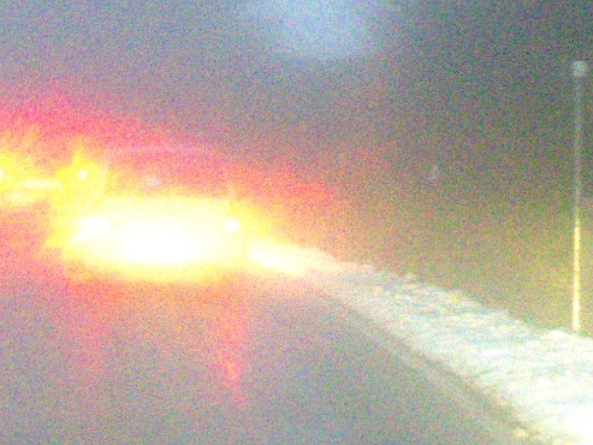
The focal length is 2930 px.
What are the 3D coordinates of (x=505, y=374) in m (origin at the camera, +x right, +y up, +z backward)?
(1.33, -0.96, -18.74)

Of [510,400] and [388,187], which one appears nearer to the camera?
[510,400]

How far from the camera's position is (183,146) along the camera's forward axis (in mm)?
27451

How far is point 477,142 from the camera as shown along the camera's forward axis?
26.0 metres

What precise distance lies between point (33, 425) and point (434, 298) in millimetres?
10453

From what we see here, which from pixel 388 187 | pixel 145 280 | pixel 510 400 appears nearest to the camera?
pixel 510 400

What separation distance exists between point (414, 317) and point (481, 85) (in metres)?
2.49

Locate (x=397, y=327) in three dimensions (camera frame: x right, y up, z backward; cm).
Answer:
(81, -84, -2362)

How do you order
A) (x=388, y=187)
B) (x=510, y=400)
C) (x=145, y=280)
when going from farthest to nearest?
(x=388, y=187)
(x=145, y=280)
(x=510, y=400)

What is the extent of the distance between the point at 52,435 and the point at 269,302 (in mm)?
11811

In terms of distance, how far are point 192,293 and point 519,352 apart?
7.84 m

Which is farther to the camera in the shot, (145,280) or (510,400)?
(145,280)

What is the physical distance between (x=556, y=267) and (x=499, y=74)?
554 centimetres

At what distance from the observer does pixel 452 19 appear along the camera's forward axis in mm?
25243

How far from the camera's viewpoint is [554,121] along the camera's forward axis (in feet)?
69.4

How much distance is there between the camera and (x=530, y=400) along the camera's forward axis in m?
16.9

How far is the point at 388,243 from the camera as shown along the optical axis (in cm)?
3491

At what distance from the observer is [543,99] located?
21161mm

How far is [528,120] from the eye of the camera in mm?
22044

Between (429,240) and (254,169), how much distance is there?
162 inches

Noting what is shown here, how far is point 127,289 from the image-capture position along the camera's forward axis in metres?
26.9

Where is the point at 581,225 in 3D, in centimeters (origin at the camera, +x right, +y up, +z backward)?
(200, -2, -2055)
